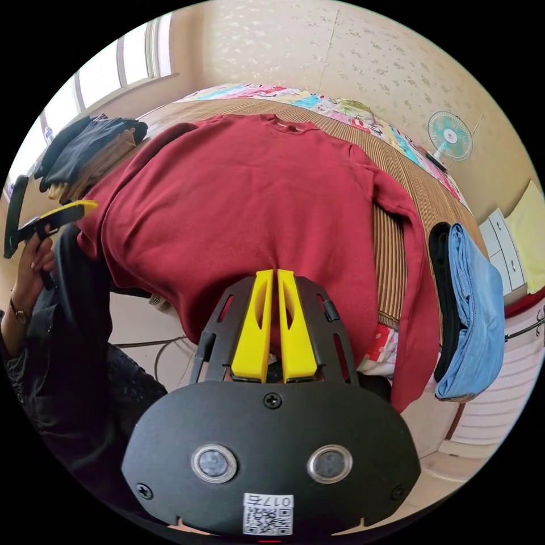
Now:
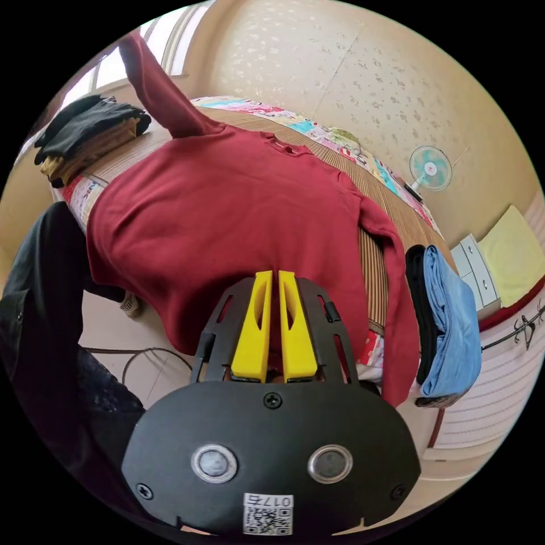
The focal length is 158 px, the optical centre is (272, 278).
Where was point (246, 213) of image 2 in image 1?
[244, 206]
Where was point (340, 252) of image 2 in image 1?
[349, 238]
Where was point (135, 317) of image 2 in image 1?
[164, 310]
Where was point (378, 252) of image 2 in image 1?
[397, 232]
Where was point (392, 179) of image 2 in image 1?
[411, 148]
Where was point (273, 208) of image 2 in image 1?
[273, 197]
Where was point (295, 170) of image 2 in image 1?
[299, 149]
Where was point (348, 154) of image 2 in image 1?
[361, 125]
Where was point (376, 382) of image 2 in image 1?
[388, 378]
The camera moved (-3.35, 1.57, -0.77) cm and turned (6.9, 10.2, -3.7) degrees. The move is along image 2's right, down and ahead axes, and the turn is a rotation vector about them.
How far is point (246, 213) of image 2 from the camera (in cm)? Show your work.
Match in image 1: (244, 206)
Lens distortion: small
Without the rotation = (244, 206) rotated by (-6.9, -10.2, 3.7) degrees = (220, 223)
Disparity in x = 220 - 246 = -26 px
Pixels from centre = 220 - 272 = -52 px
Depth = (focal length · move right - pixels from centre · move ahead) / disparity = (158 · (-3.35) - (-52) · (-0.77)) / (-26) = (-529.3 - 40.04) / (-26) = -569.34 / (-26) = 21.9 cm
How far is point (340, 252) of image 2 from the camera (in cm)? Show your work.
Match in image 1: (349, 238)
Lens distortion: too large to triangulate
Depth by eye ≈ 22.9 cm
